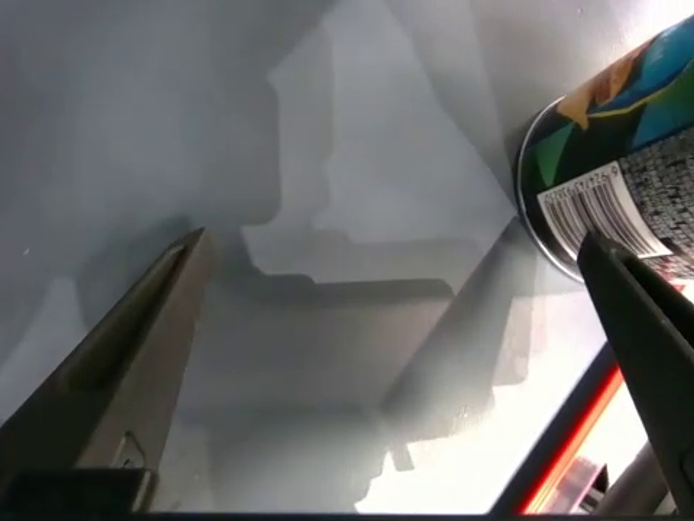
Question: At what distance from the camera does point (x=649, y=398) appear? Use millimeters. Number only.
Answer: 95

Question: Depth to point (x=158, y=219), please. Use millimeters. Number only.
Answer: 140

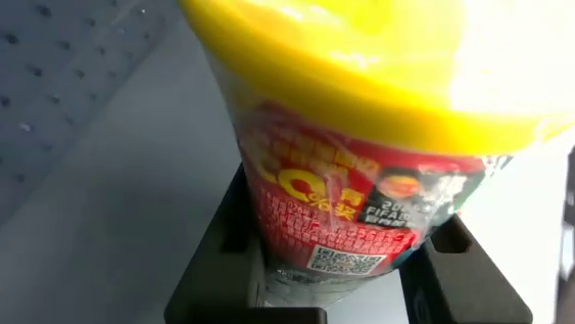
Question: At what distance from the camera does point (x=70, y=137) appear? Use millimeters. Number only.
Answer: 258

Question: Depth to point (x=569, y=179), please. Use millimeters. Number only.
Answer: 443

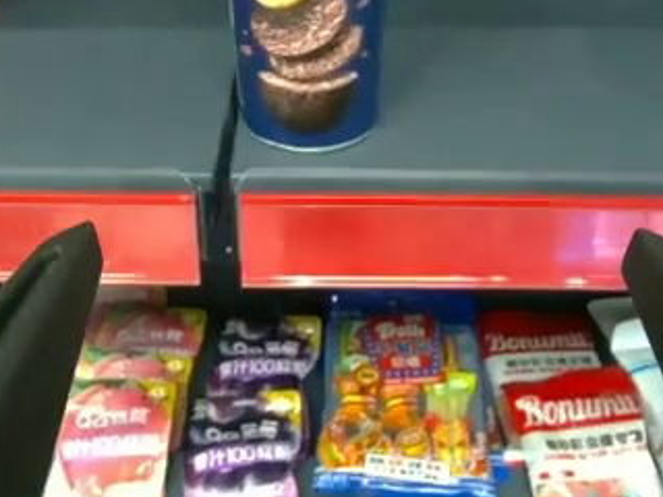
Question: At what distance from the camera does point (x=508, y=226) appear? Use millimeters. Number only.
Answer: 282

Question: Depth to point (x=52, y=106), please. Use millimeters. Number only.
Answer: 326

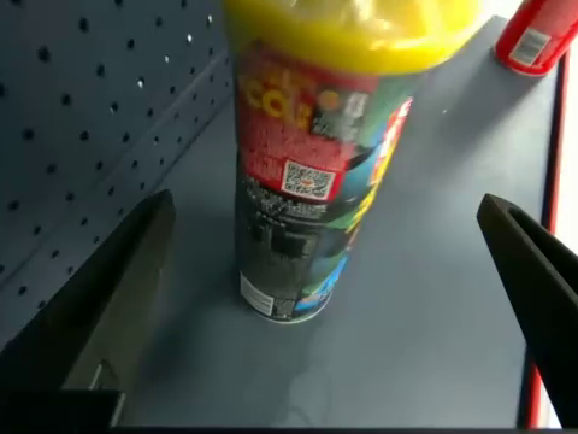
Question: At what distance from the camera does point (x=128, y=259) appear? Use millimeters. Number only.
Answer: 99

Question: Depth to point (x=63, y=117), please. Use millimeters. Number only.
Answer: 205

